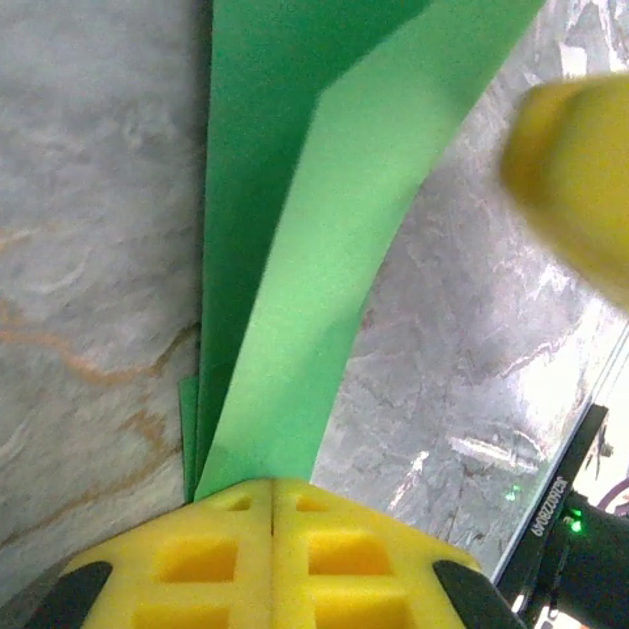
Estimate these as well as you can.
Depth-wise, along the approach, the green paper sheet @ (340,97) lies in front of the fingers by 1.1 cm.
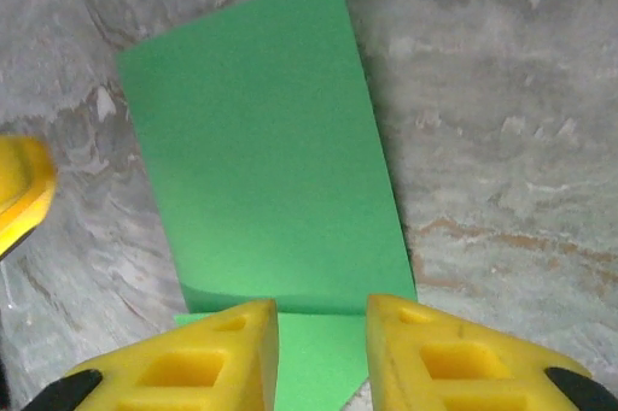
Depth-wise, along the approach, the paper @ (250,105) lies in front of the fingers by 7.8 cm.
